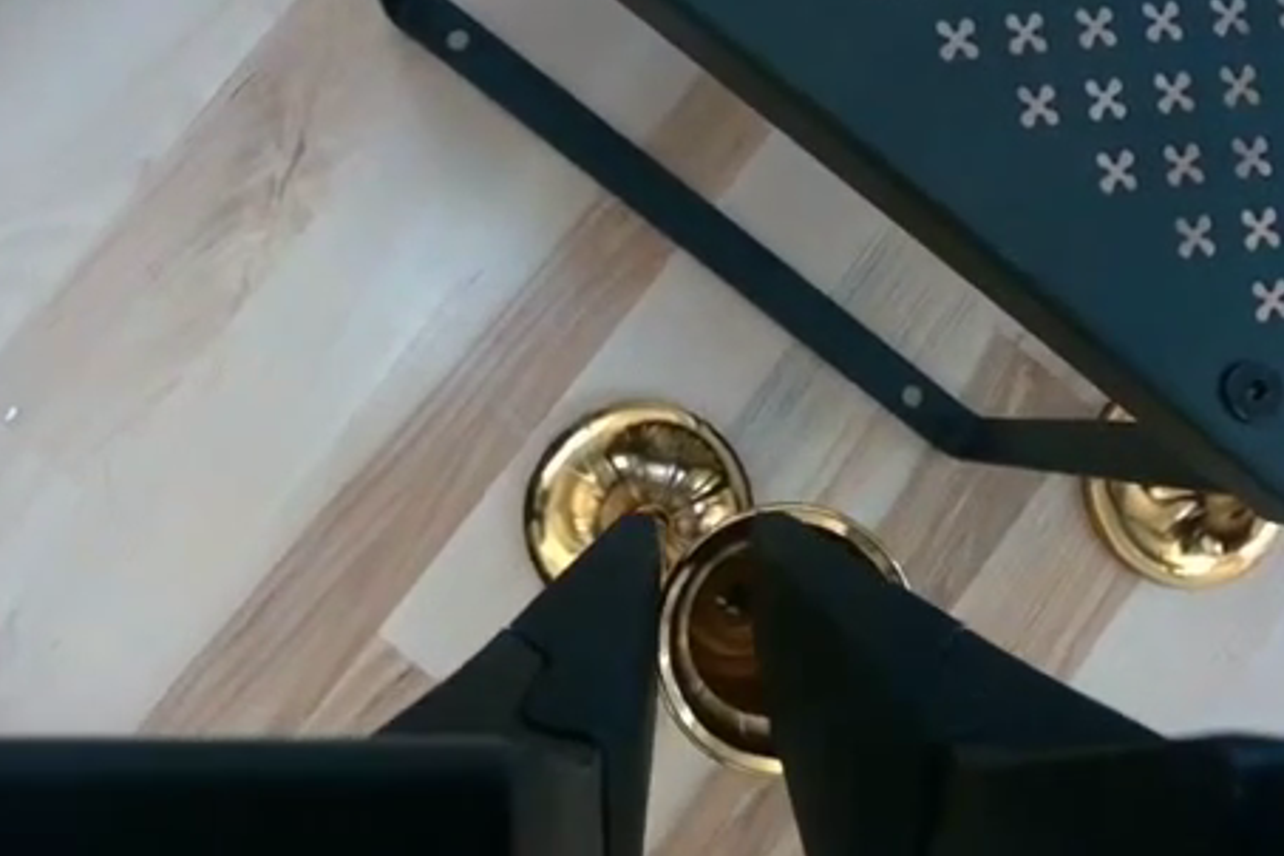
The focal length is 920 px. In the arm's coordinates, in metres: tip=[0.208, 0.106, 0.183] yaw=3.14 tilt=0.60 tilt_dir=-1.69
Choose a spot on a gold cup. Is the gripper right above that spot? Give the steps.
Gold cup: at (741, 630)
Where the gripper would land: (711, 561)
Error right in the image ≈ 0.004 m
Error up in the image ≈ -0.008 m
Image right, in the arm's axes = (cos(yaw), sin(yaw)) = (cos(3.14), sin(3.14)) = (-1.000, 0.002)
Image up, in the arm's axes = (-sin(yaw), cos(yaw)) = (-0.002, -1.000)
Move = error right · image right + error up · image up = 0.004 · (-1.000, 0.002) + (-0.008) · (-0.002, -1.000) = (-0.004, 0.008) m
Goal = tip + move = (0.208, 0.106) + (-0.004, 0.008) = (0.204, 0.114) m
Distance to move = √((-0.004)² + 0.008²) = 0.009 m
Lined up (within 0.02 m)? 0.009 < 0.02, so yes
